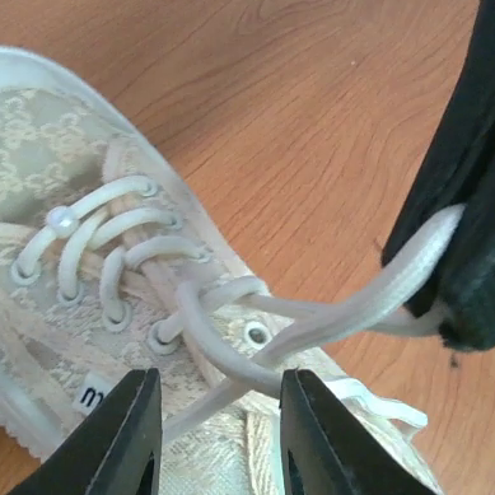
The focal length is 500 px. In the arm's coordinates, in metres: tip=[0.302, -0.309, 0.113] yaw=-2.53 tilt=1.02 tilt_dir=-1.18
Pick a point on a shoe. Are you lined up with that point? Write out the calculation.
Shoe: pixel (59, 264)
Going straight down, the gripper lands at: (187, 422)
Offset right in the image ≈ -0.035 m
Offset up in the image ≈ 0.049 m
Image right, in the arm's axes = (cos(yaw), sin(yaw)) = (cos(-2.53), sin(-2.53)) = (-0.819, -0.574)
Image up, in the arm's axes = (-sin(yaw), cos(yaw)) = (0.574, -0.819)
Move = offset right · image right + offset up · image up = -0.035 · (-0.819, -0.574) + 0.049 · (0.574, -0.819) = (0.057, -0.020) m
Goal = tip + move = (0.302, -0.309) + (0.057, -0.020) = (0.359, -0.329) m
Distance to move = √(0.057² + (-0.020)²) = 0.060 m
Lined up (within 0.02 m)? 0.060 ≥ 0.02, so no
